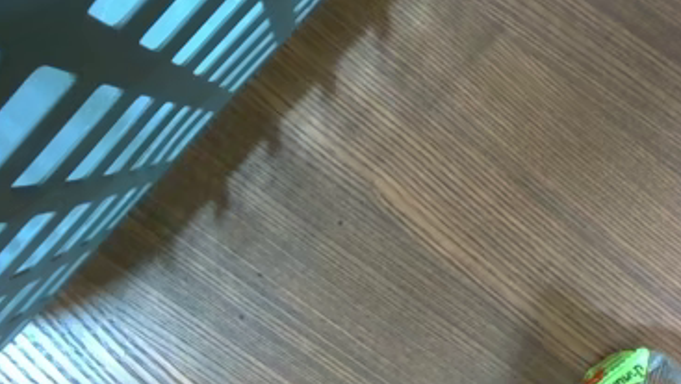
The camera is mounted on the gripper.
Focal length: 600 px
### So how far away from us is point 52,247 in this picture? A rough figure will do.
191 mm.

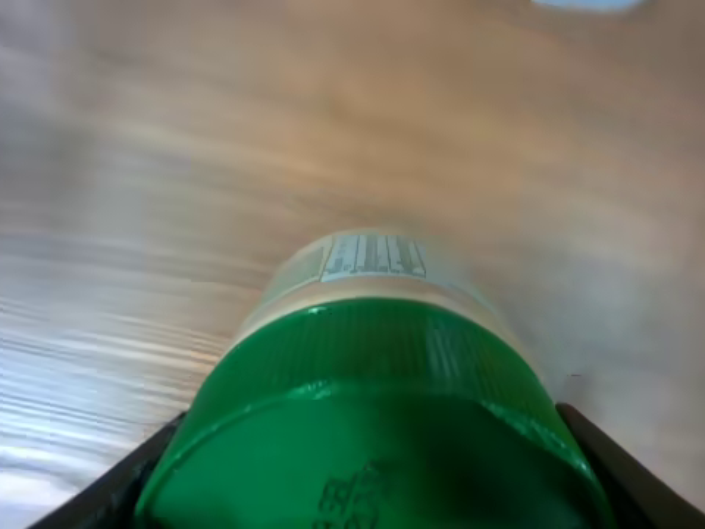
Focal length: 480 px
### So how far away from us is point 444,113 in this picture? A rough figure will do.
352 mm.

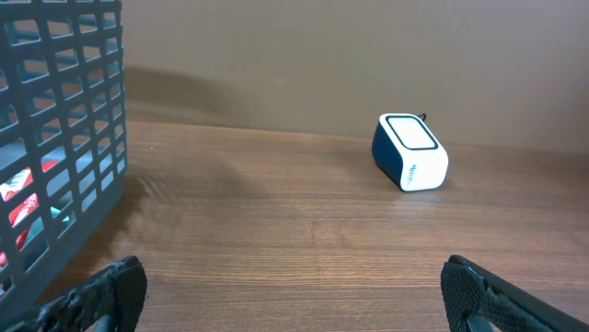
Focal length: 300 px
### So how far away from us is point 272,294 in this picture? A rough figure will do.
288 mm.

